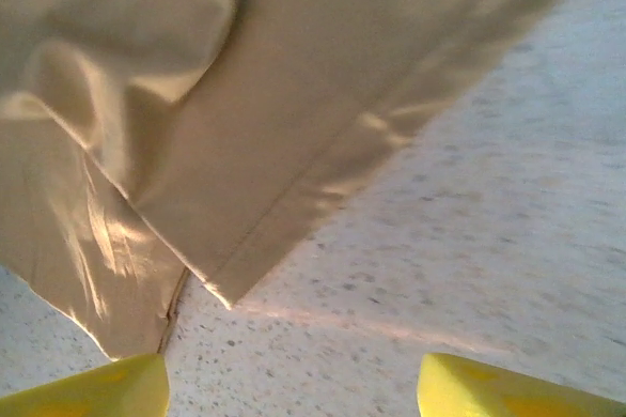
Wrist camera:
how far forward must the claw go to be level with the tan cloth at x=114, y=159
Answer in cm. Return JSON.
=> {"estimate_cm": 12.5}
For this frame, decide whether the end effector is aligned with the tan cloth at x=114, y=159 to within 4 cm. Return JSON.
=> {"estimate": false}
